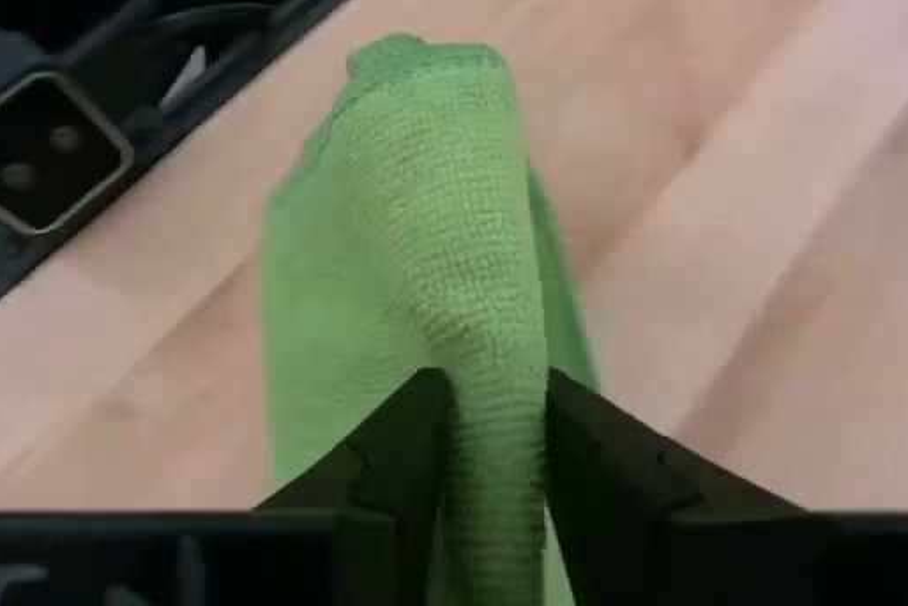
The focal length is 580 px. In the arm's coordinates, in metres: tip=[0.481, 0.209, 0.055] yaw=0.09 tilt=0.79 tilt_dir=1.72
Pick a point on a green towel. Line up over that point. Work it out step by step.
Green towel: at (416, 281)
Spot straight below the gripper: (495, 390)
Gap right in the picture ≈ -0.015 m
Gap up in the picture ≈ 0.015 m
Picture right, in the arm's axes = (cos(yaw), sin(yaw)) = (cos(0.09), sin(0.09)) = (0.996, 0.090)
Picture up, in the arm's axes = (-sin(yaw), cos(yaw)) = (-0.090, 0.996)
Move = gap right · picture right + gap up · picture up = -0.015 · (0.996, 0.090) + 0.015 · (-0.090, 0.996) = (-0.016, 0.014) m
Target = tip + move = (0.481, 0.209) + (-0.016, 0.014) = (0.465, 0.223) m
Distance to move = √((-0.016)² + 0.014²) = 0.021 m
Already lined up (within 0.02 m)? 0.021 ≥ 0.02, so no
